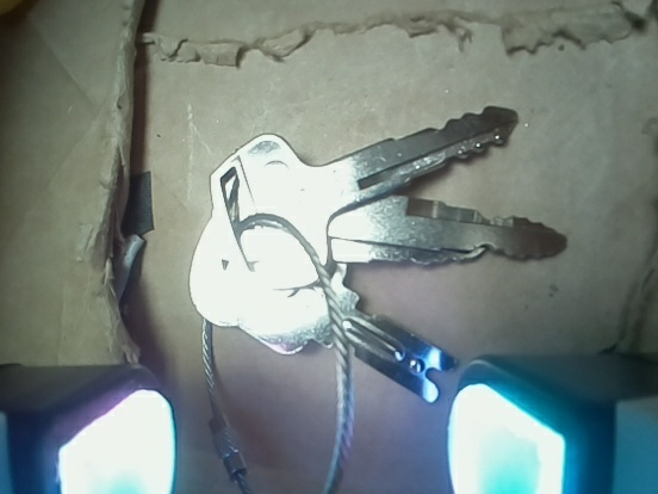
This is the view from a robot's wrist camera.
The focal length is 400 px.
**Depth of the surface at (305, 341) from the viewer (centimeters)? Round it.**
8 cm

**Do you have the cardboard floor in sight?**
yep

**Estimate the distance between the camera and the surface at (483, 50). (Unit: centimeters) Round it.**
7 cm

